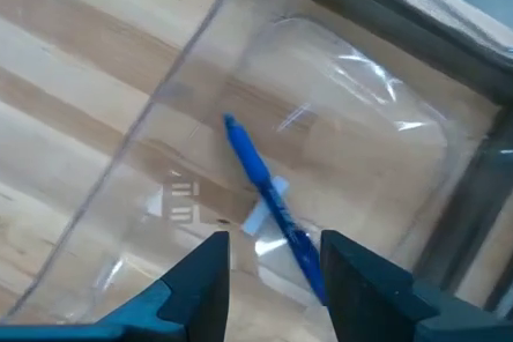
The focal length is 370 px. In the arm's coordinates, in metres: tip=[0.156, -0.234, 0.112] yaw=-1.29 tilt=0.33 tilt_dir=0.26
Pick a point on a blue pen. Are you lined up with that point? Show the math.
Blue pen: pixel (274, 201)
Spot straight below the gripper: (259, 205)
Gap right in the picture: about 0.008 m
Gap up in the picture: about 0.004 m
Picture right, in the arm's axes = (cos(yaw), sin(yaw)) = (cos(-1.29), sin(-1.29)) = (0.277, -0.961)
Picture up, in the arm's axes = (-sin(yaw), cos(yaw)) = (0.961, 0.277)
Move = gap right * picture right + gap up * picture up = 0.008 * (0.277, -0.961) + 0.004 * (0.961, 0.277) = (0.006, -0.007) m
Goal = tip + move = (0.156, -0.234) + (0.006, -0.007) = (0.162, -0.241) m
Distance to move = sqrt(0.006^2 + (-0.007)^2) = 0.009 m
Lined up (within 0.02 m)? 0.009 < 0.02, so yes
